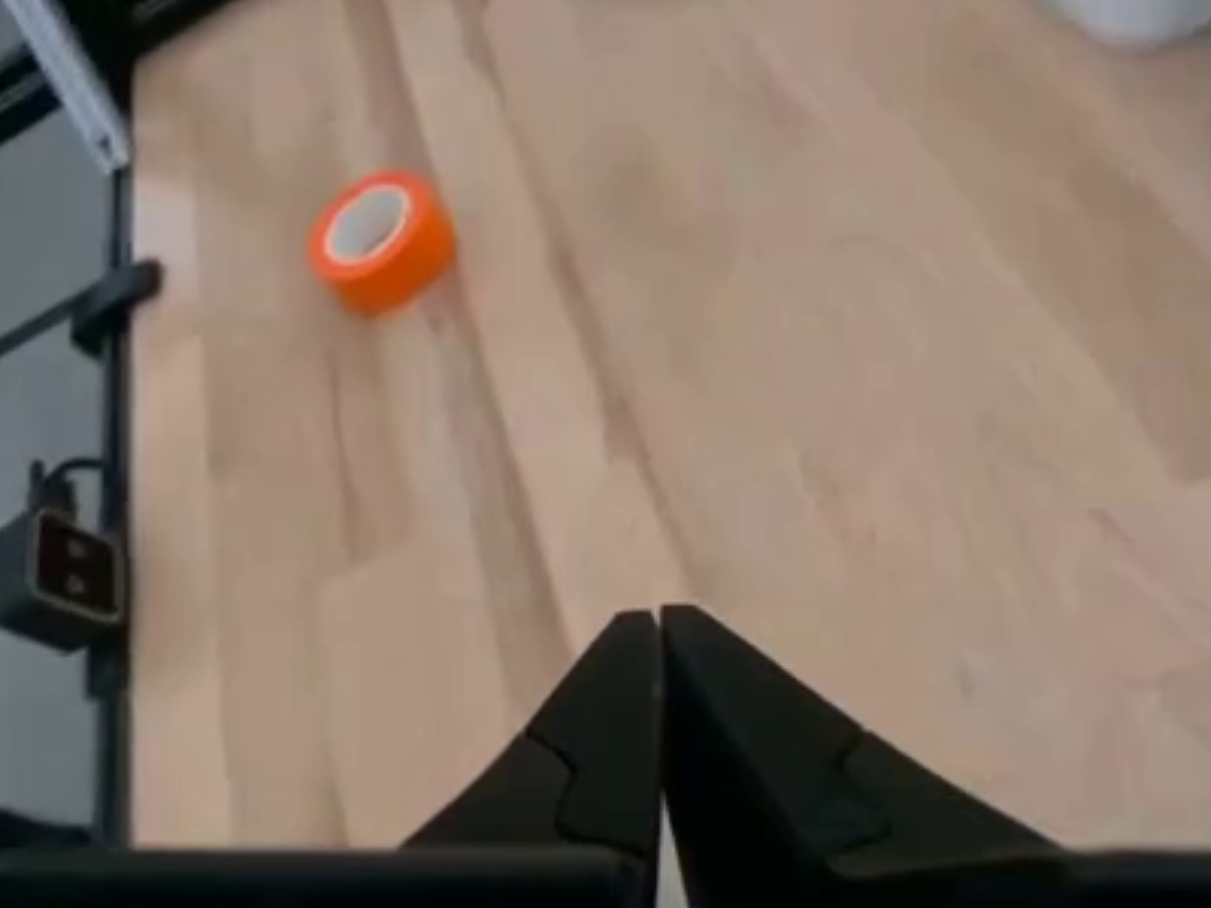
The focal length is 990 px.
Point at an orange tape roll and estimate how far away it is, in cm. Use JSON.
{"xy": [382, 240], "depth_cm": 44.2}
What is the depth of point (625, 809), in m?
0.06
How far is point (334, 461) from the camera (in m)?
0.42
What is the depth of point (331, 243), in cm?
44.5
